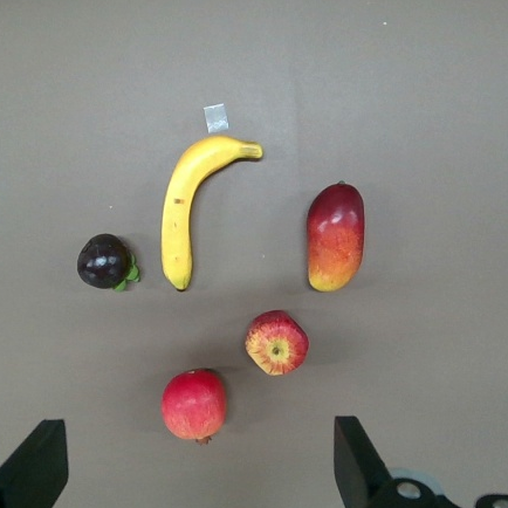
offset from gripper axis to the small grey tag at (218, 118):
left 0.6 cm, then up 18.9 cm
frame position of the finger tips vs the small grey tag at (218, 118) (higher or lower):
lower
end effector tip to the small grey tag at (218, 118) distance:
42.2 cm
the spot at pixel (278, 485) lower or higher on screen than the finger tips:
lower
